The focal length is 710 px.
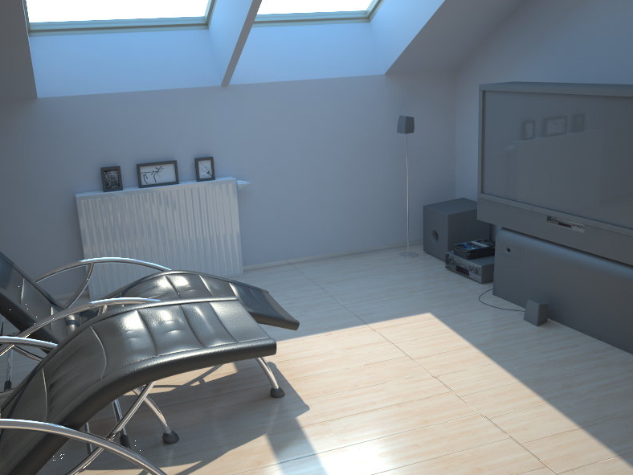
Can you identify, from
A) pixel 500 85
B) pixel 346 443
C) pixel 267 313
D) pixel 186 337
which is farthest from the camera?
pixel 500 85

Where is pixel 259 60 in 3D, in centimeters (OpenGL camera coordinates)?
(-45, 139, -563)

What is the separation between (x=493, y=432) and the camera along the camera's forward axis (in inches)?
129

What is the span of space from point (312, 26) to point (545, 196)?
248cm

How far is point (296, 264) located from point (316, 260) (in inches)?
8.3

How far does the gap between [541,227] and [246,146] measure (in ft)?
7.73

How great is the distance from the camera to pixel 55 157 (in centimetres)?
515

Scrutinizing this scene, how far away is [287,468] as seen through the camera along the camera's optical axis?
3.06 m

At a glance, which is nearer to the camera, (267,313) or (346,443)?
(346,443)

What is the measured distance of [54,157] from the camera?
5.15 metres

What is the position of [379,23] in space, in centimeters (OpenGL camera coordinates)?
(52, 176, -589)

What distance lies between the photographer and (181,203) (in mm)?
5431

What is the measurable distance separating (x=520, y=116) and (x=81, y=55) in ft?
10.3

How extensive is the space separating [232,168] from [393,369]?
2.38m

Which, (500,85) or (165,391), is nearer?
(165,391)

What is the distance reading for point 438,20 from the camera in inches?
205

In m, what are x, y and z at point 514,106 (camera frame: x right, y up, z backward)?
(1.28, 0.85, -4.65)

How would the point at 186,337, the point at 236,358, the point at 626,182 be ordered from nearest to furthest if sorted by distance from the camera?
the point at 236,358
the point at 186,337
the point at 626,182

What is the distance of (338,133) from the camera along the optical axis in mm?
5905

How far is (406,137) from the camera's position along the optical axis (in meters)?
5.84

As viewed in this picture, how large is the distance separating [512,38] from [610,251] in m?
2.05

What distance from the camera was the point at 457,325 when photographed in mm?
4526
